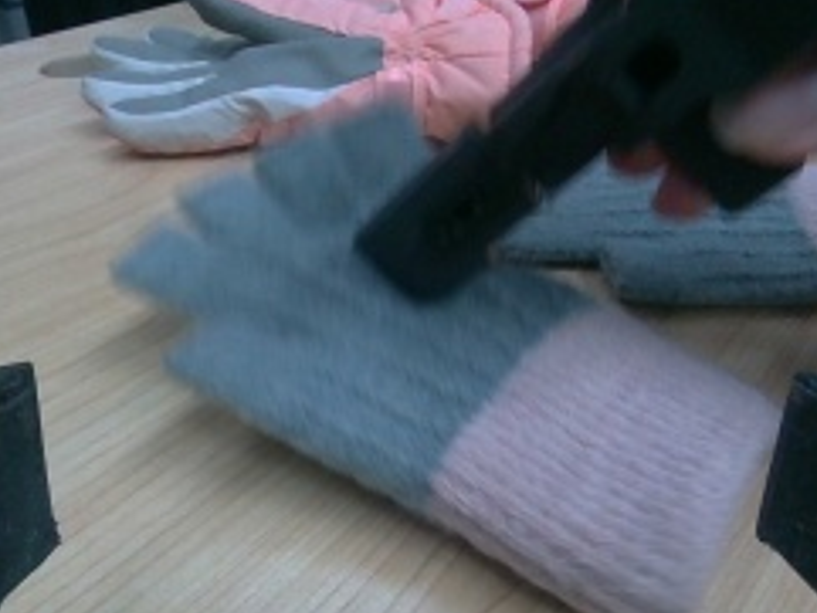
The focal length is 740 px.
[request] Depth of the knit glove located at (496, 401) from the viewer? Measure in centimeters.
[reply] 16.2 cm
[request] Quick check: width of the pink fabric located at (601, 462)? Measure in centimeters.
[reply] 5.3 cm
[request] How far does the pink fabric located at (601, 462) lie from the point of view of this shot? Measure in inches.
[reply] 5.9 in
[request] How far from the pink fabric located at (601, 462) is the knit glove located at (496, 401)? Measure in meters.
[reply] 0.025 m
